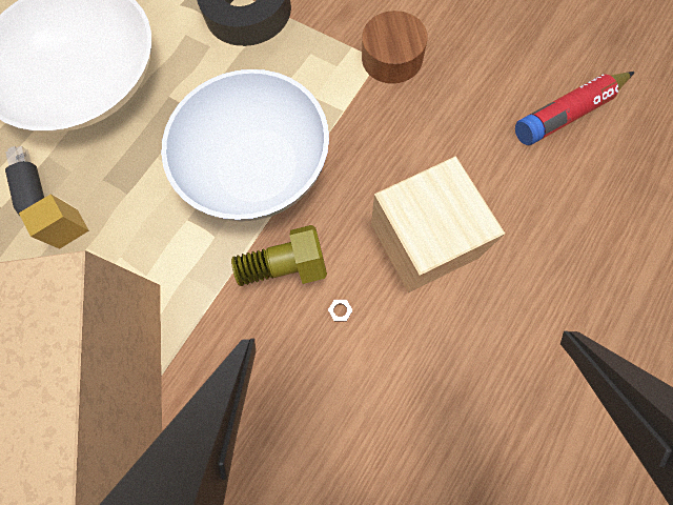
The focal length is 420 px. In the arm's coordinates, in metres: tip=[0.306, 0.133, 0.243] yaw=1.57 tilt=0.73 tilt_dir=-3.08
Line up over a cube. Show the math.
Cube: pixel (433, 223)
Spot straight below the gripper: (378, 360)
Error right in the picture: about 0.030 m
Error up in the picture: about 0.069 m
Picture right, in the arm's axes = (cos(yaw), sin(yaw)) = (cos(1.57), sin(1.57)) = (0.001, 1.000)
Picture up, in the arm's axes = (-sin(yaw), cos(yaw)) = (-1.000, 0.001)
Move = error right * picture right + error up * picture up = 0.030 * (0.001, 1.000) + 0.069 * (-1.000, 0.001) = (-0.069, 0.030) m
New position = tip + move = (0.306, 0.133) + (-0.069, 0.030) = (0.237, 0.163) m
Distance to move = sqrt((-0.069)^2 + 0.030^2) = 0.075 m
Lined up to begin with (within 0.02 m)? 0.075 >= 0.02, so no
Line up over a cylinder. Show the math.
Cylinder: pixel (393, 46)
Spot straight below the gripper: (378, 360)
Error right in the picture: about 0.021 m
Error up in the picture: about 0.212 m
Picture right, in the arm's axes = (cos(yaw), sin(yaw)) = (cos(1.57), sin(1.57)) = (0.001, 1.000)
Picture up, in the arm's axes = (-sin(yaw), cos(yaw)) = (-1.000, 0.001)
Move = error right * picture right + error up * picture up = 0.021 * (0.001, 1.000) + 0.212 * (-1.000, 0.001) = (-0.212, 0.021) m
New position = tip + move = (0.306, 0.133) + (-0.212, 0.021) = (0.094, 0.154) m
Distance to move = sqrt((-0.212)^2 + 0.021^2) = 0.213 m
Lined up to begin with (within 0.02 m)? 0.213 >= 0.02, so no
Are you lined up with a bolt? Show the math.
Bolt: pixel (283, 260)
Spot straight below the gripper: (378, 360)
Error right in the picture: about -0.055 m
Error up in the picture: about 0.059 m
Picture right, in the arm's axes = (cos(yaw), sin(yaw)) = (cos(1.57), sin(1.57)) = (0.001, 1.000)
Picture up, in the arm's axes = (-sin(yaw), cos(yaw)) = (-1.000, 0.001)
Move = error right * picture right + error up * picture up = -0.055 * (0.001, 1.000) + 0.059 * (-1.000, 0.001) = (-0.059, -0.055) m
New position = tip + move = (0.306, 0.133) + (-0.059, -0.055) = (0.247, 0.078) m
Distance to move = sqrt((-0.059)^2 + (-0.055)^2) = 0.081 m
Lined up (within 0.02 m)? 0.081 >= 0.02, so no
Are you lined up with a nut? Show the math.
Nut: pixel (340, 303)
Spot straight below the gripper: (378, 360)
Error right in the picture: about -0.023 m
Error up in the picture: about 0.035 m
Picture right, in the arm's axes = (cos(yaw), sin(yaw)) = (cos(1.57), sin(1.57)) = (0.001, 1.000)
Picture up, in the arm's axes = (-sin(yaw), cos(yaw)) = (-1.000, 0.001)
Move = error right * picture right + error up * picture up = -0.023 * (0.001, 1.000) + 0.035 * (-1.000, 0.001) = (-0.035, -0.023) m
New position = tip + move = (0.306, 0.133) + (-0.035, -0.023) = (0.271, 0.110) m
Distance to move = sqrt((-0.035)^2 + (-0.023)^2) = 0.042 m
Lined up (within 0.02 m)? 0.042 >= 0.02, so no
